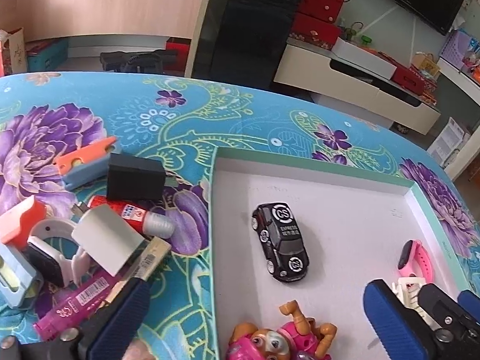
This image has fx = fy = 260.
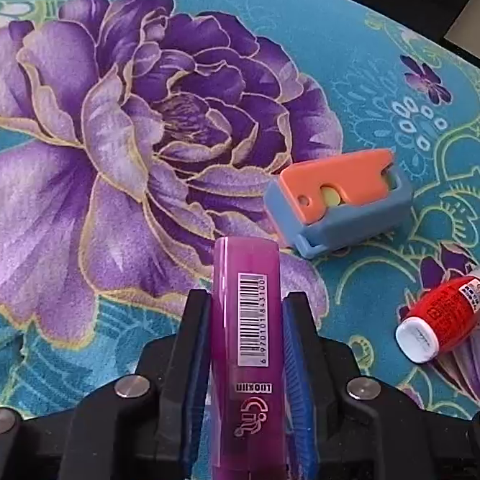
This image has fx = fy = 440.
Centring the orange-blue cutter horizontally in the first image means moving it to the right.
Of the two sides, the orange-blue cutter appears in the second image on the right.
